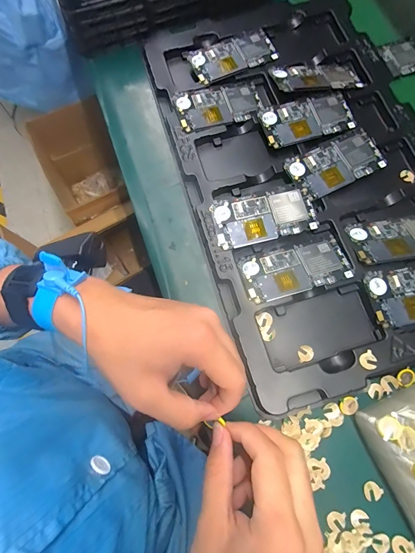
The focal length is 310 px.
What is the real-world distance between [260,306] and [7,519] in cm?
27.2

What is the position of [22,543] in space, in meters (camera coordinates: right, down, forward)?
(-0.111, 0.160, 0.183)

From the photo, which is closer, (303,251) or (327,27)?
(303,251)

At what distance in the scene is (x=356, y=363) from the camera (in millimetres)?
330

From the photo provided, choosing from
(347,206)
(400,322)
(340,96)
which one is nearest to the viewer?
(400,322)

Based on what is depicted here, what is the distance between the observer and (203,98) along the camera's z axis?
436mm

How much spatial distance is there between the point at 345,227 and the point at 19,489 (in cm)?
40.7

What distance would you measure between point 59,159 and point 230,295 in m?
0.98

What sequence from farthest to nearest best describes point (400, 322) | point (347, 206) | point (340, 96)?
point (340, 96) → point (347, 206) → point (400, 322)

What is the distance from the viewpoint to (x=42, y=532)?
0.20 meters

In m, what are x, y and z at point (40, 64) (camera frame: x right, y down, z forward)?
(-0.508, -0.646, 0.935)

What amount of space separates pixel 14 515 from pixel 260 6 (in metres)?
0.65

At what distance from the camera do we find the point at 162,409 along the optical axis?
0.22m

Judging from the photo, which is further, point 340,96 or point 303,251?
point 340,96

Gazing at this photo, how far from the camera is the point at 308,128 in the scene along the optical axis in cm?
41.7

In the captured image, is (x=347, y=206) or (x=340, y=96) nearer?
(x=347, y=206)

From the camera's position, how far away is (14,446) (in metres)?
0.21

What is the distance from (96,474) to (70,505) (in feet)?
0.17

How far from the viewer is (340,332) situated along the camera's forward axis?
1.161 ft

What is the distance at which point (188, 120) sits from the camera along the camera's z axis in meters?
0.42

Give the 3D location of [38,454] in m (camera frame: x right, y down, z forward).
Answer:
(-0.124, 0.130, 0.224)

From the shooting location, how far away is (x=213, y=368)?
21.7cm

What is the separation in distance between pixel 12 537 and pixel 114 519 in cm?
9.5
